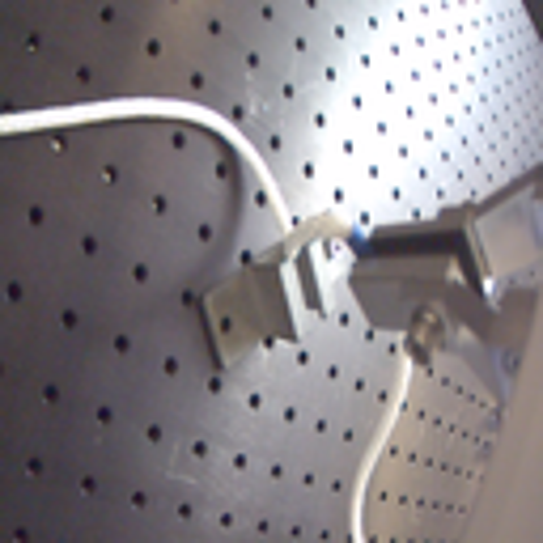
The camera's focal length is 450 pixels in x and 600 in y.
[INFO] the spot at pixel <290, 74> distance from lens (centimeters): 23
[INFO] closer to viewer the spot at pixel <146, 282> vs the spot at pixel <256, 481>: spot at pixel <146, 282>
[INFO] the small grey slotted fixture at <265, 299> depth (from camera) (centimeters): 21
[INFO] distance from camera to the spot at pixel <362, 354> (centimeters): 27
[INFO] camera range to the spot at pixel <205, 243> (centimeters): 20
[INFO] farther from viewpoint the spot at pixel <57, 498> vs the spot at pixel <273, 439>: spot at pixel <273, 439>
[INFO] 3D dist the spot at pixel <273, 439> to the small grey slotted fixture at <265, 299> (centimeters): 6
